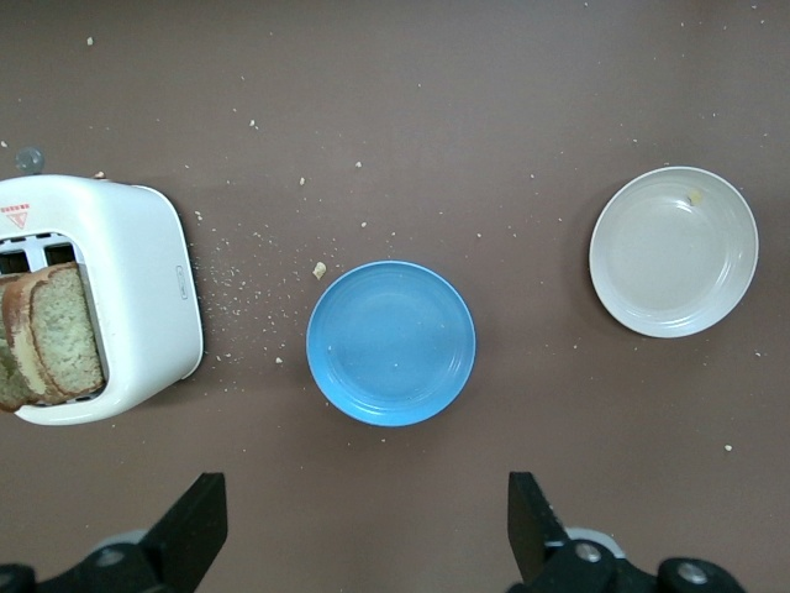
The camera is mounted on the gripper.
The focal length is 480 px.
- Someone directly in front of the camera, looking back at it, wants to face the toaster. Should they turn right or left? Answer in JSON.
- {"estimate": "right"}
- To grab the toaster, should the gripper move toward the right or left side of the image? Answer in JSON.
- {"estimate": "left"}
